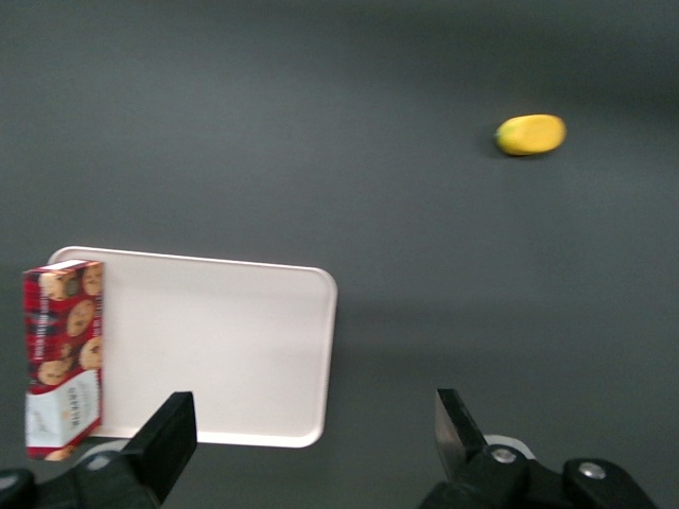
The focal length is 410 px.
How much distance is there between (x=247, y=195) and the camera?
1.738ft

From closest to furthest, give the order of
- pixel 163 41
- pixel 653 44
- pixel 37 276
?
pixel 37 276 < pixel 163 41 < pixel 653 44

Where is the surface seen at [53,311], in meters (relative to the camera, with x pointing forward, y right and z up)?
(0.452, -0.320, -0.057)

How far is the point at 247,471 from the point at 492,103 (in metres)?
0.608

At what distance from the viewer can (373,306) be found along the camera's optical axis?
56.2cm

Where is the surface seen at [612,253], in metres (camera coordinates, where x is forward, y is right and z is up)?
(0.573, 0.379, 0.009)

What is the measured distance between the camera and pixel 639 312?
0.590 m

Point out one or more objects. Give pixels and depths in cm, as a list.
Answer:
- box [64,355]: 47.7 cm
- tray [213,339]: 55.4 cm

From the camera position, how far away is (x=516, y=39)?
0.522 meters

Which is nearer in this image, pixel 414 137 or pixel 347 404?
pixel 414 137

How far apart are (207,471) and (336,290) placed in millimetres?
322

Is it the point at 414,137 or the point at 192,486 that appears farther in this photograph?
the point at 192,486

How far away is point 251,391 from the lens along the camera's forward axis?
568mm

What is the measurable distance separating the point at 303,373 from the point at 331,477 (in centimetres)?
16.7

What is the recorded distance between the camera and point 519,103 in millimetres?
534

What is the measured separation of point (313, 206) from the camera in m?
0.537

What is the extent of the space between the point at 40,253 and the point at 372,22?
0.513 meters

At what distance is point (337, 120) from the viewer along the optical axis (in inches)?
20.56
